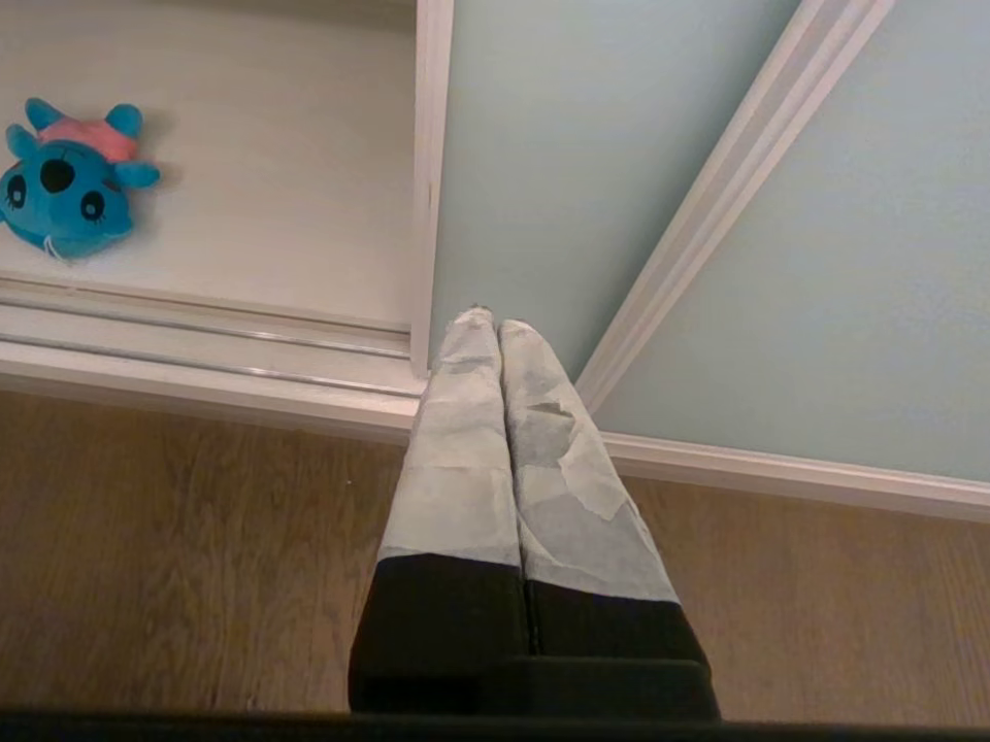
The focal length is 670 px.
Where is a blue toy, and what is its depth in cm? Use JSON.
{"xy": [59, 202], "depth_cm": 62.8}
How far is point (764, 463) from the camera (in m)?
0.629
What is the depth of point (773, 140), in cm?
29.4
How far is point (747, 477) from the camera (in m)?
0.673
